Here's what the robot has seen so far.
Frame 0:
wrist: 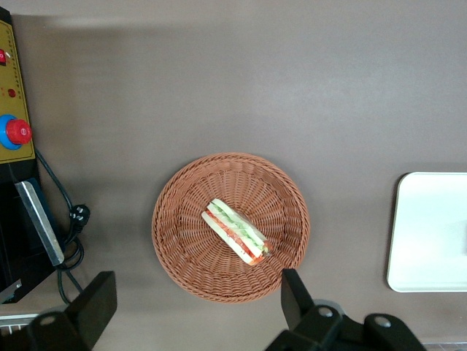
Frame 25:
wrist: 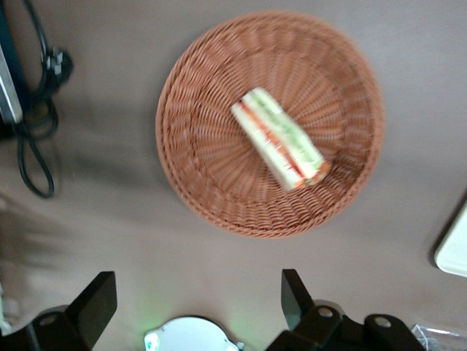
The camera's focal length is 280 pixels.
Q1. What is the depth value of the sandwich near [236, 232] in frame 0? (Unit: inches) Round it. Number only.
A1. 19

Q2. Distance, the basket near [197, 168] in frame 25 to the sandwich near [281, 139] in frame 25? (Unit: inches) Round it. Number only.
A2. 6

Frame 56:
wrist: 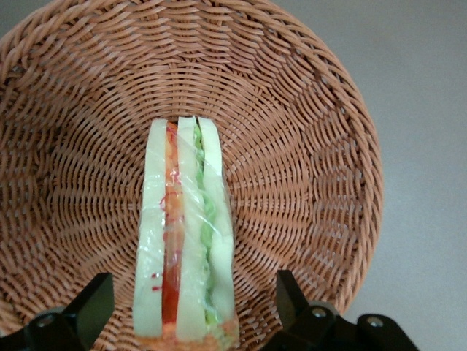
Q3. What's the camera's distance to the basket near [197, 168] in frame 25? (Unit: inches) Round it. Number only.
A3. 17

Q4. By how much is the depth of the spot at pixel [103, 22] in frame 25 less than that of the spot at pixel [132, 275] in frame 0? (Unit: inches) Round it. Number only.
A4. 9

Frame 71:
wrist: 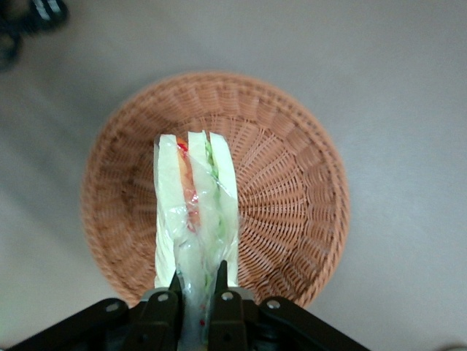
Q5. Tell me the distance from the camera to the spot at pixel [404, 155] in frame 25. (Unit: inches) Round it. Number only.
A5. 17

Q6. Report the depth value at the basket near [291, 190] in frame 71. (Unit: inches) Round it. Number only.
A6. 13

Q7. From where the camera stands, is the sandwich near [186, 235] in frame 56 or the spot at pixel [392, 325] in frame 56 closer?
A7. spot at pixel [392, 325] in frame 56

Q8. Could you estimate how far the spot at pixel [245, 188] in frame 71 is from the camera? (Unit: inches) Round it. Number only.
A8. 13

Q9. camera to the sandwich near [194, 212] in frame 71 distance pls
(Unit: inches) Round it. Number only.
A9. 6

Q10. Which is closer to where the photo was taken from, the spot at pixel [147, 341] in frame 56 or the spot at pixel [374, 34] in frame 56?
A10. spot at pixel [147, 341] in frame 56

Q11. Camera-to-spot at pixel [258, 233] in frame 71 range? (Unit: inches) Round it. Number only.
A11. 14

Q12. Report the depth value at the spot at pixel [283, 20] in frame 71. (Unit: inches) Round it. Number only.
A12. 13

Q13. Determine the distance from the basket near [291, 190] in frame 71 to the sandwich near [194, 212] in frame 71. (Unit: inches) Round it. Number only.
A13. 8

